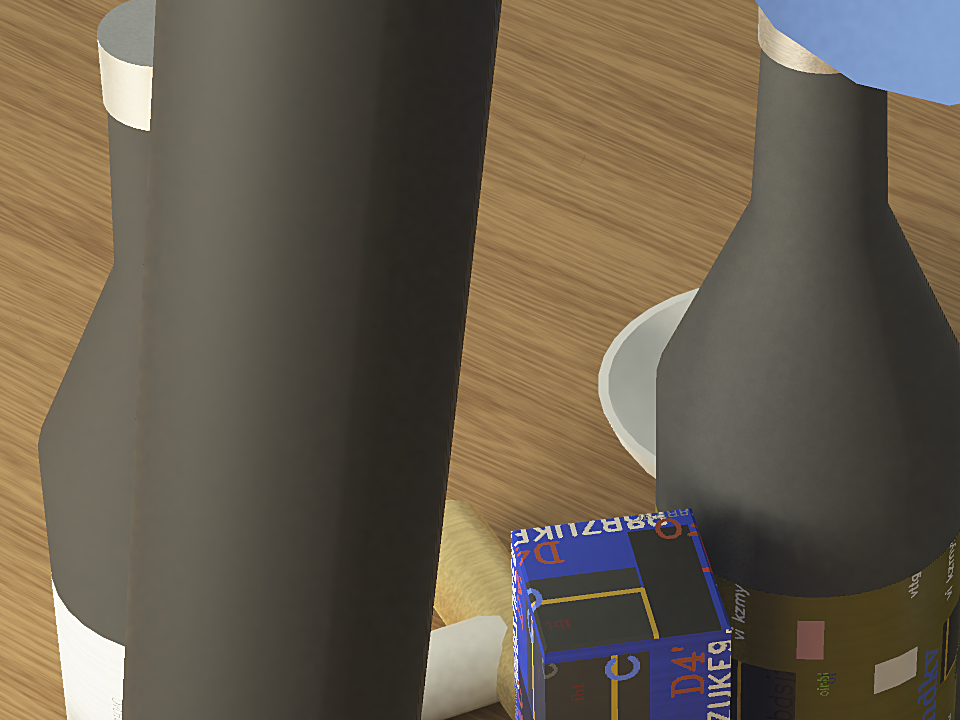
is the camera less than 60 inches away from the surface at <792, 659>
yep

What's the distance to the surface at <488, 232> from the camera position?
roughly 54.9 inches

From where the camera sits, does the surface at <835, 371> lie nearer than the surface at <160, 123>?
nope

